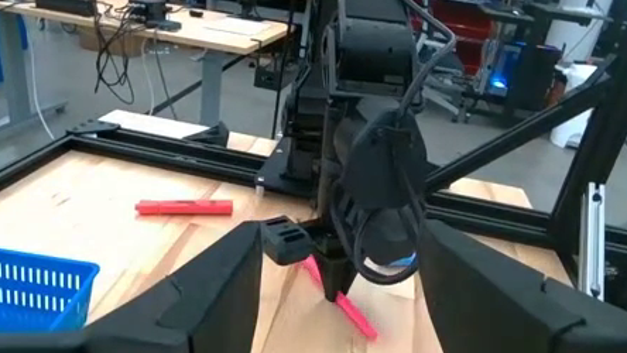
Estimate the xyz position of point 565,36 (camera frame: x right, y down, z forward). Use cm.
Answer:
(200.5, -112.1, 363.7)

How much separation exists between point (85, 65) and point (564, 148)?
156.66 inches

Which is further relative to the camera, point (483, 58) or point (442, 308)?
point (483, 58)

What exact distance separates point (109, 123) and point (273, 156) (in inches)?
11.12

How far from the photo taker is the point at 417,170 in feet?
1.084

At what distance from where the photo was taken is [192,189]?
0.640 m

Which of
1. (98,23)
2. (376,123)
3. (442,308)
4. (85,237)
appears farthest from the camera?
(98,23)

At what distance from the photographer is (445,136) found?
3467 mm

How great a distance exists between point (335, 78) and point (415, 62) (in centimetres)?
6.8

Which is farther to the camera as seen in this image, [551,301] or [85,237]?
[85,237]

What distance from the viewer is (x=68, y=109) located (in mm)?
3008

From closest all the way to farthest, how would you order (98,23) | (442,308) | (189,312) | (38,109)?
1. (189,312)
2. (442,308)
3. (98,23)
4. (38,109)

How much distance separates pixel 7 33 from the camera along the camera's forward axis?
7.976 ft

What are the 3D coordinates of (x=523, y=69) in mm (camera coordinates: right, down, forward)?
(1662, -848, 3632)

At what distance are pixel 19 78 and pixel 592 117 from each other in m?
2.907

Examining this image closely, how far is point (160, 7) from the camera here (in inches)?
78.39

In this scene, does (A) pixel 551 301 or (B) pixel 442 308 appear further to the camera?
(B) pixel 442 308

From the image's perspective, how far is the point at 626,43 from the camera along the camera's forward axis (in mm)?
517

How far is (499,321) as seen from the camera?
72 millimetres

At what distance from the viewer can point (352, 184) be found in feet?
1.076

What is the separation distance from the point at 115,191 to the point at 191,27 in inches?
64.38

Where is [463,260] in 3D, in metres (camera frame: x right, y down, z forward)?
(0.027, 0.015, 0.083)

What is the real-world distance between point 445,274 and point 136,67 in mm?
3830
